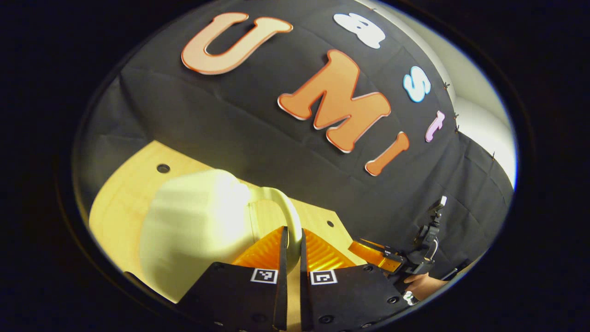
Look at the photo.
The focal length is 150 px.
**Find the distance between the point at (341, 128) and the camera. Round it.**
0.48 meters.

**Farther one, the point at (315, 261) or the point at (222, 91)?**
The point at (222, 91).

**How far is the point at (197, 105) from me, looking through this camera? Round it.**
0.37 meters.

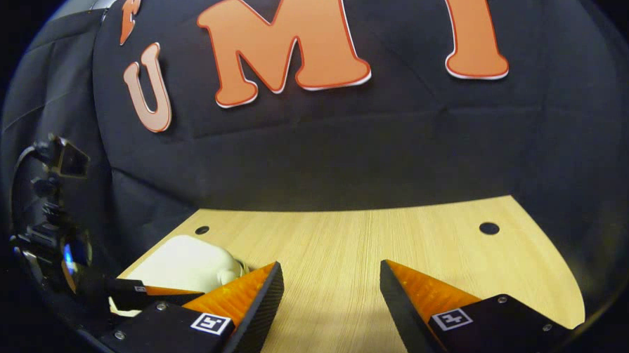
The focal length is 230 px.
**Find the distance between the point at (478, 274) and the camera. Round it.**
0.30 meters.

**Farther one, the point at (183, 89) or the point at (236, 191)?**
The point at (236, 191).

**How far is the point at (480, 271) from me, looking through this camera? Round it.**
0.30 meters.

